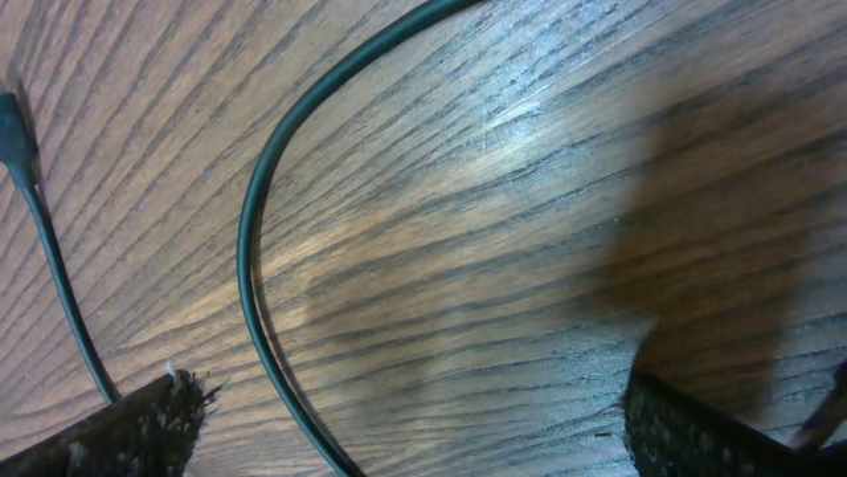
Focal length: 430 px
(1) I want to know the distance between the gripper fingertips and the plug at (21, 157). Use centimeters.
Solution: It measures 17.3 cm.
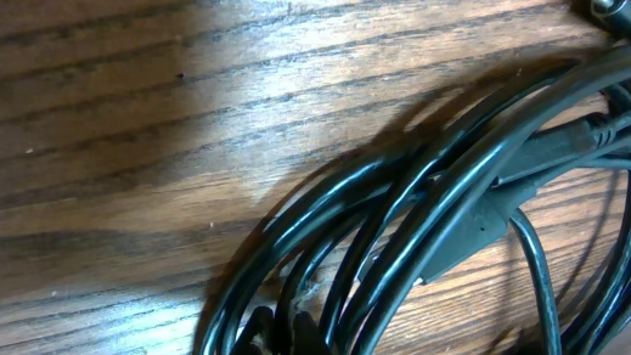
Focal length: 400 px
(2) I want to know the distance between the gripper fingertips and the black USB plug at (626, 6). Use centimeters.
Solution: It measures 11.1 cm.
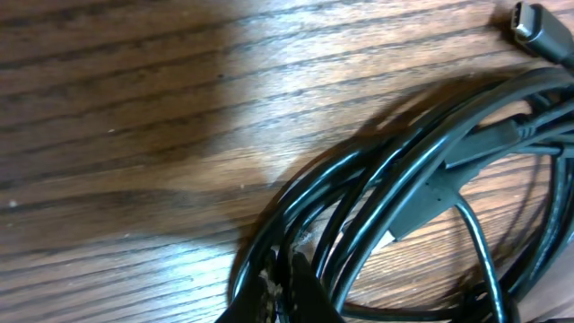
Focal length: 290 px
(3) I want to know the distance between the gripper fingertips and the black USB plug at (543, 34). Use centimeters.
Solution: It measures 11.0 cm.
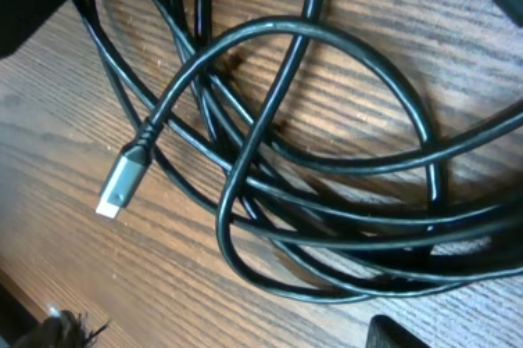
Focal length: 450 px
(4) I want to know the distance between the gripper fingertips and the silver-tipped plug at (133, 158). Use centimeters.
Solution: It measures 8.3 cm.
